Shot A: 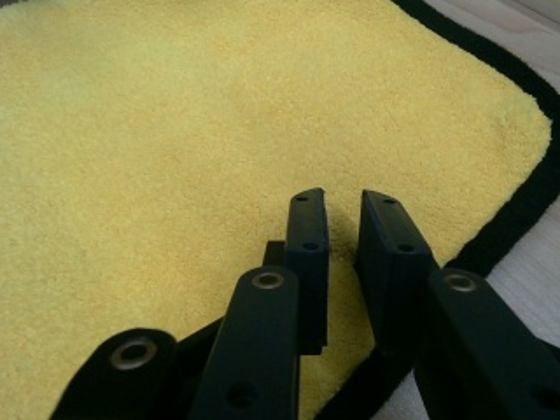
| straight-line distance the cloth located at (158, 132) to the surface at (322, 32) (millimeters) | 82 |
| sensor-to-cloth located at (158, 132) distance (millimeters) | 123 |
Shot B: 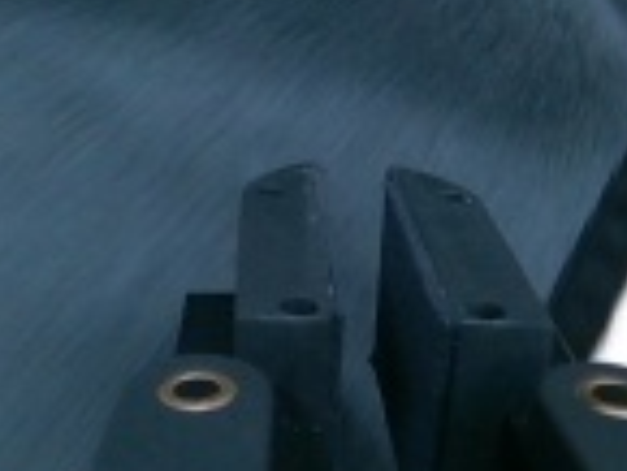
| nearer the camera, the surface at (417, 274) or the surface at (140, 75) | surface at (417, 274) |
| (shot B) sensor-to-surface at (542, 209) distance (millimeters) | 130 |
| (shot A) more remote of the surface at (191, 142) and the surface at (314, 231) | surface at (191, 142) |
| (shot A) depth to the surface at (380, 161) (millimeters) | 125 |
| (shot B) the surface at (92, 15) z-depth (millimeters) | 134 |
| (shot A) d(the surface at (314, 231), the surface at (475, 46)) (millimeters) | 126 |
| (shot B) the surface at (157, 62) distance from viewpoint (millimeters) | 133 |
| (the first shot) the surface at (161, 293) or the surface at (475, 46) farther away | surface at (475, 46) |
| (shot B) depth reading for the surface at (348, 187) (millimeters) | 128 |
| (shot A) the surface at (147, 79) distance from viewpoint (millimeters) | 142 |
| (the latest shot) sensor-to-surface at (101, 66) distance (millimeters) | 130 |
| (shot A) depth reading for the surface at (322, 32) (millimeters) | 157 |
